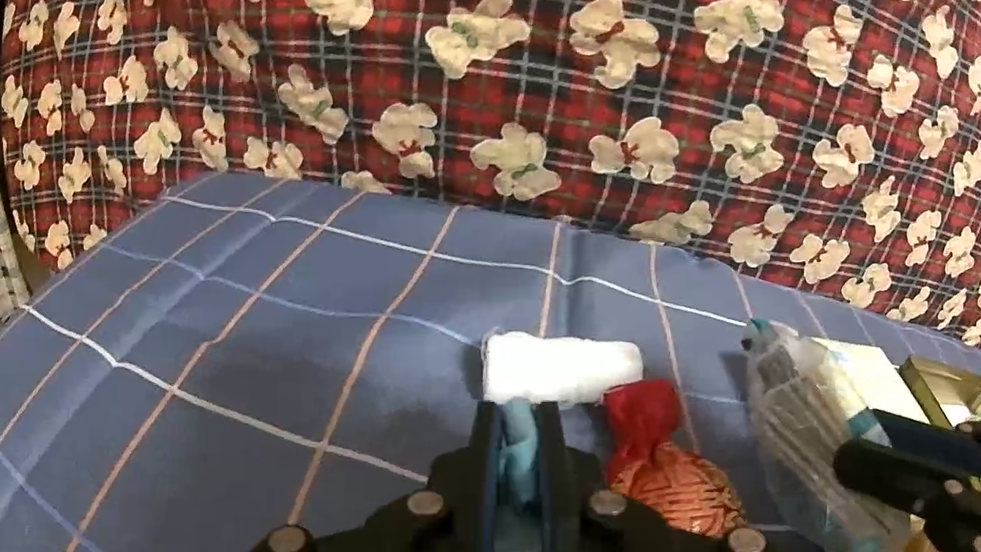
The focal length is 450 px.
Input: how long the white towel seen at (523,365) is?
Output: 3.1 inches
